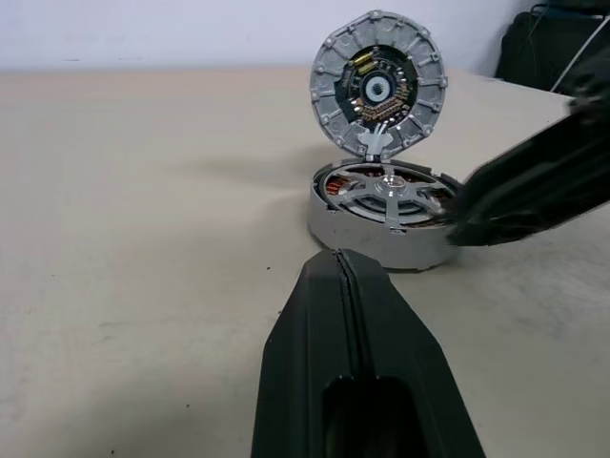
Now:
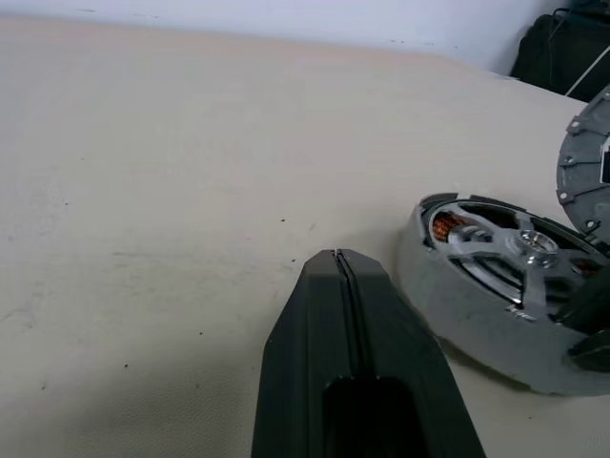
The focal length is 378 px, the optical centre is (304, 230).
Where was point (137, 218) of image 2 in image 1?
[123, 284]
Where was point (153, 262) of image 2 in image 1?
[140, 330]
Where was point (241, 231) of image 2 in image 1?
[226, 285]
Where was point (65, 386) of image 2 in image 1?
out of view
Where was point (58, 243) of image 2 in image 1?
[46, 320]
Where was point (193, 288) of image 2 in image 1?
[179, 354]
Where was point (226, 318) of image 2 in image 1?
[212, 384]
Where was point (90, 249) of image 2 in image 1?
[77, 323]
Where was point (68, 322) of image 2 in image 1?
[56, 407]
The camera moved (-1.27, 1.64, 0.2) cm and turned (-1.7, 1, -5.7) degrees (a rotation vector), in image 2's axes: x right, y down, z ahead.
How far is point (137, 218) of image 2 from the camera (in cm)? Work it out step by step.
Same point in image 1: (123, 284)
Lens distortion: small
Without the rotation = (123, 284) rotated by (1.7, -1, 5.7) degrees = (111, 254)
Parallax in y = 254 - 218 = 36 px
Pixels from centre = 254 - 230 = 24 px
Depth = (focal length × move down - pixels from centre × move ahead) / parallax = (378 × 1.64 - 24 × 0.2) / 36 = (619.92 - 4.8) / 36 = 615.12 / 36 = 17.1 cm
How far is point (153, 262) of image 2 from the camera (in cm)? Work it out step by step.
Same point in image 1: (140, 330)
Lens distortion: small
Without the rotation = (140, 330) rotated by (1.7, -1, 5.7) degrees = (125, 302)
Parallax in y = 302 - 262 = 40 px
Pixels from centre = 302 - 230 = 72 px
Depth = (focal length × move down - pixels from centre × move ahead) / parallax = (378 × 1.64 - 72 × 0.2) / 40 = (619.92 - 14.4) / 40 = 605.52 / 40 = 15.1 cm
